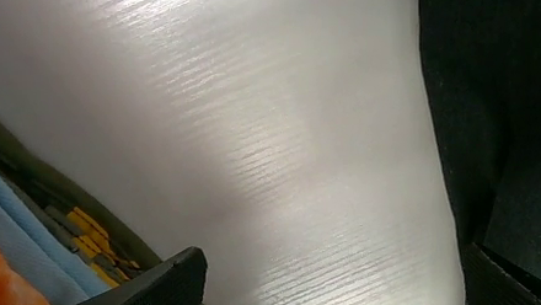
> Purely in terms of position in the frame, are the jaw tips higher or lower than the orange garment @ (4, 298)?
Higher.
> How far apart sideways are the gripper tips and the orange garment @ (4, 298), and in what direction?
Left: 108 millimetres.
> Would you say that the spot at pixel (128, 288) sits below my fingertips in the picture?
Yes.
